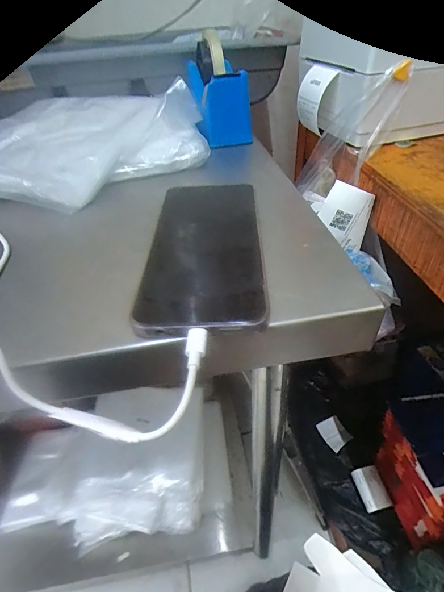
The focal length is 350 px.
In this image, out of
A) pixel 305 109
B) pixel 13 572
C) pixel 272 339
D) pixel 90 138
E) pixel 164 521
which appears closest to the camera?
pixel 272 339

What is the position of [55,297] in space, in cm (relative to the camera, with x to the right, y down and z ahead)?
(-16.1, 0.1, 33.6)

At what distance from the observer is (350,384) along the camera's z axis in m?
0.939

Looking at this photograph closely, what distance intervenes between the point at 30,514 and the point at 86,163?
77.0 centimetres

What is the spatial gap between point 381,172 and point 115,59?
0.410 meters

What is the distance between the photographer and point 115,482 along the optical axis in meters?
0.671

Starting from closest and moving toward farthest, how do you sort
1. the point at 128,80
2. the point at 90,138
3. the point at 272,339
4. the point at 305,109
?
the point at 272,339
the point at 90,138
the point at 305,109
the point at 128,80

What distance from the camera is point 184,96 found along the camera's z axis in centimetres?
37.3

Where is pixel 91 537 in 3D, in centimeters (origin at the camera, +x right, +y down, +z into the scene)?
(-26.3, 48.4, 69.5)

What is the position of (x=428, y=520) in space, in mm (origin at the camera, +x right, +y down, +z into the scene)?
(378, 411, 635)

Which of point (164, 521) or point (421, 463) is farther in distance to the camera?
point (164, 521)

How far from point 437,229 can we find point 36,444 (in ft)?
2.898

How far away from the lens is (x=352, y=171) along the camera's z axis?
0.450 meters

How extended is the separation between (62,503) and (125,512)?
134 millimetres

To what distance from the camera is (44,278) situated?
31.1 centimetres

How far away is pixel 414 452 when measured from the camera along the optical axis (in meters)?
0.604

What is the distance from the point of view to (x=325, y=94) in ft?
1.467

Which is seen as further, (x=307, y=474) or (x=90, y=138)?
(x=307, y=474)

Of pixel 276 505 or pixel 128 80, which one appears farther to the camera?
pixel 276 505

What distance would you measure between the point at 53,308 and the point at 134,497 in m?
0.507

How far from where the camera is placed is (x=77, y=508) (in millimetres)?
683

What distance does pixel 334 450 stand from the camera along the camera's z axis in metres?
0.855

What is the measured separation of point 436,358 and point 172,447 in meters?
0.680
